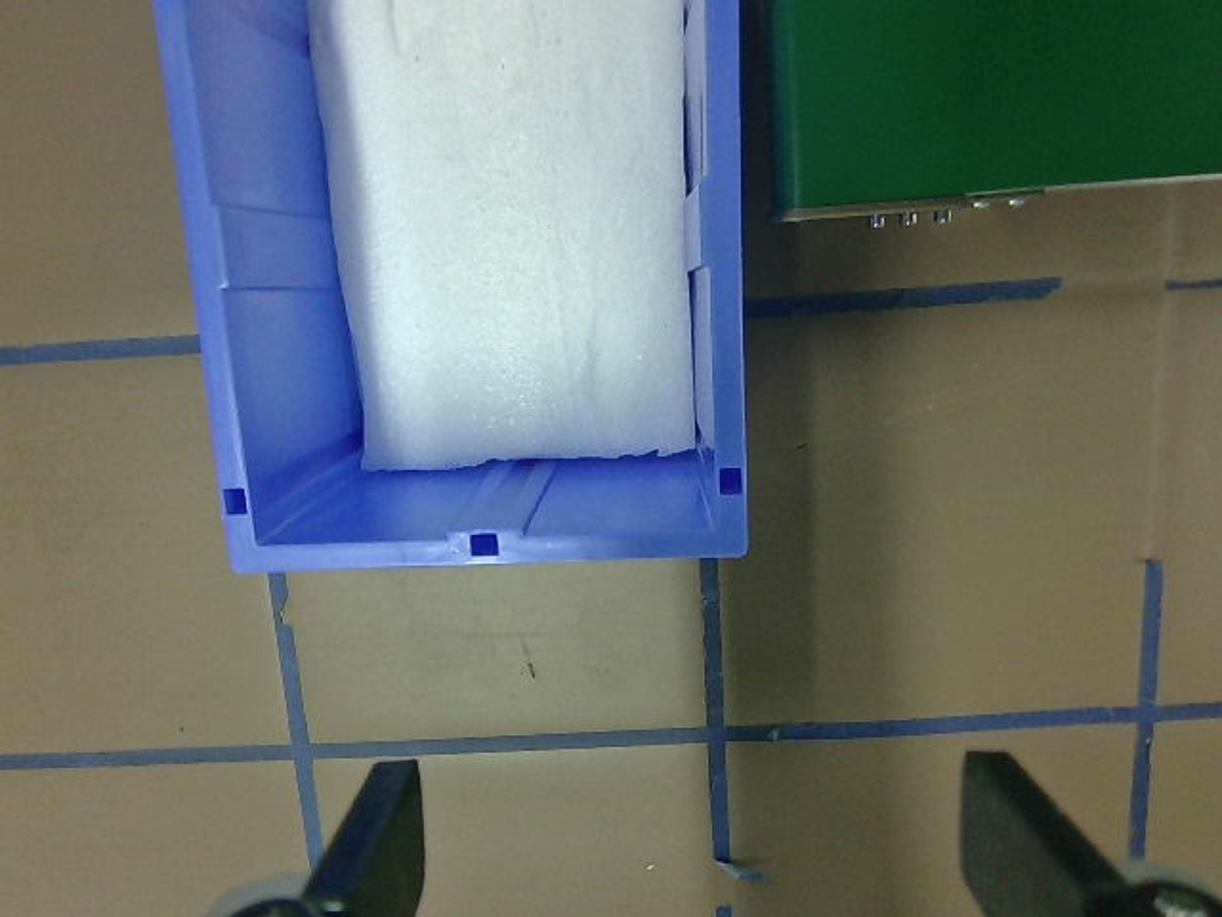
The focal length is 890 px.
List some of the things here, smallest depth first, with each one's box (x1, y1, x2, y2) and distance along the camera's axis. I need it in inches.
- green box: [771, 0, 1222, 220]; 14.1 in
- blue plastic bin: [155, 0, 747, 571]; 14.2 in
- white foam sheet: [309, 0, 695, 470]; 15.9 in

